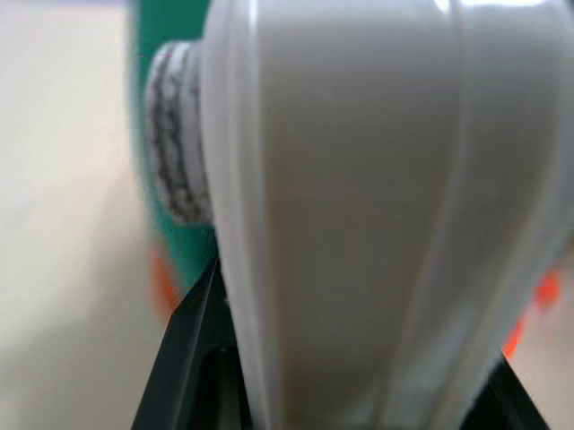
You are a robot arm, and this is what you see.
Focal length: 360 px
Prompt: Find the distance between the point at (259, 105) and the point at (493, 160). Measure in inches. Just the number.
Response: 2.0

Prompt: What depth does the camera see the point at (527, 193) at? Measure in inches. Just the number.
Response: 3.0

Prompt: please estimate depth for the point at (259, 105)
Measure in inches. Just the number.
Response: 3.0

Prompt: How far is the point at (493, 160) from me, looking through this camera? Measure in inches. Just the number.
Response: 3.0

